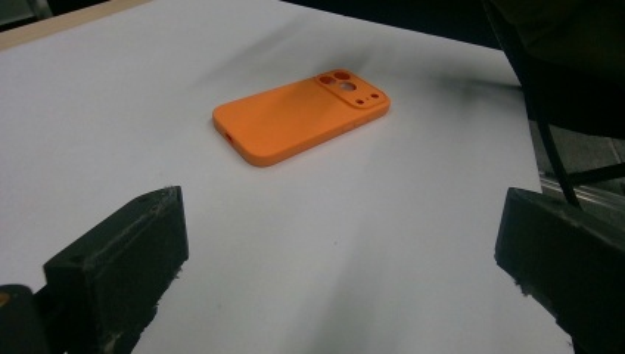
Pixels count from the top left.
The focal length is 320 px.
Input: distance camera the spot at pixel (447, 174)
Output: 0.248 m
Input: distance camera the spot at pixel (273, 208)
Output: 0.206 m
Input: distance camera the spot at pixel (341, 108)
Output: 0.277 m
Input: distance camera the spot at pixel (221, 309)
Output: 0.158 m
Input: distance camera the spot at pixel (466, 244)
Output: 0.203 m
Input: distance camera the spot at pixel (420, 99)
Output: 0.325 m
